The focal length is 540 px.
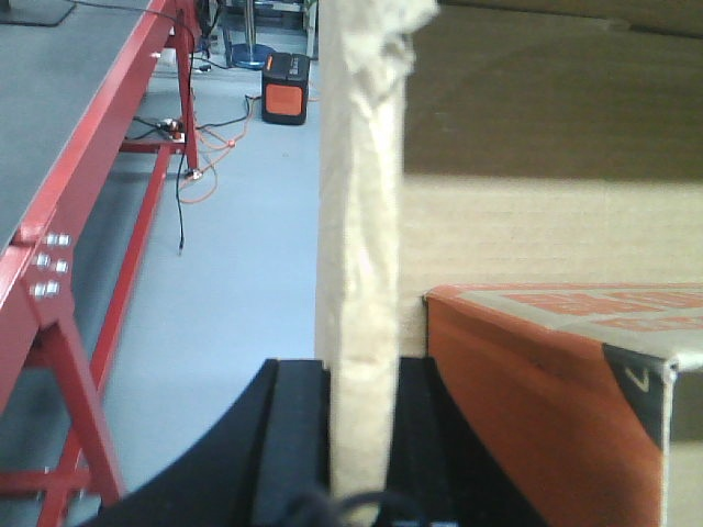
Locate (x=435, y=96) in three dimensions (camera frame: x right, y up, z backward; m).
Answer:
(0.048, 0.071, -0.269)

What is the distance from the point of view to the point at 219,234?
156.7cm

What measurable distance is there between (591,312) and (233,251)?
4.534ft

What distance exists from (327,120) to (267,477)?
0.231 ft

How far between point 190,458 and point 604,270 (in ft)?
0.833

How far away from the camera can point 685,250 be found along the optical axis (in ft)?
0.994

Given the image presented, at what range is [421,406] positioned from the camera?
0.091 metres

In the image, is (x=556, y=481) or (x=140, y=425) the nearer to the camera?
(x=556, y=481)

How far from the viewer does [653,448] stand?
0.418ft

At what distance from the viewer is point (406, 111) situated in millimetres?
282

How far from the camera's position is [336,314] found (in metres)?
0.091

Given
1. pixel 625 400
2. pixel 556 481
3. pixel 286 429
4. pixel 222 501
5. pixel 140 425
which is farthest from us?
pixel 140 425

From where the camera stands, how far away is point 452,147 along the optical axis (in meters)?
0.259

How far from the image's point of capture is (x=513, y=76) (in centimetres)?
27.3

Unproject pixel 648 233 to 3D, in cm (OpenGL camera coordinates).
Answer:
(16.7, 0.3, -29.5)

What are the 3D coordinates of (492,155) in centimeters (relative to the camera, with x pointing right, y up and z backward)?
(7.2, 3.9, -25.4)

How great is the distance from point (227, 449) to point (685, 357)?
10.0 cm

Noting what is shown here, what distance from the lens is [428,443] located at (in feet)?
0.271

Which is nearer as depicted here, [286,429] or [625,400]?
[286,429]

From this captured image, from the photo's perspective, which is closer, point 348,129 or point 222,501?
point 222,501

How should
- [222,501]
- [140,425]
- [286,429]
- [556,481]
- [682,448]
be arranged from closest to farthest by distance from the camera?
[222,501] → [286,429] → [556,481] → [682,448] → [140,425]

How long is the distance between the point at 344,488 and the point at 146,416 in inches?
46.16

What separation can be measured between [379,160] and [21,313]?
0.767m
